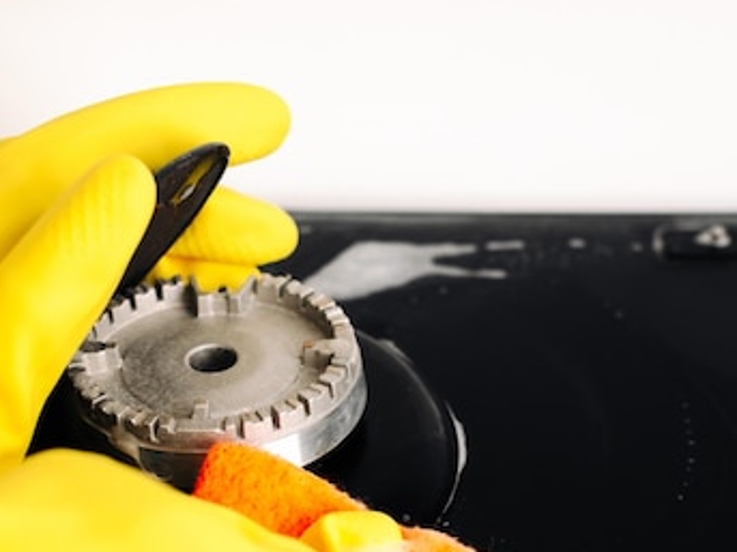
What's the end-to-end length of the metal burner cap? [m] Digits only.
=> 0.08
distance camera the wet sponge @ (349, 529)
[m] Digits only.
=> 0.52
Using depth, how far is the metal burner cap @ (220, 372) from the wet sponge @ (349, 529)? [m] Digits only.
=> 0.09
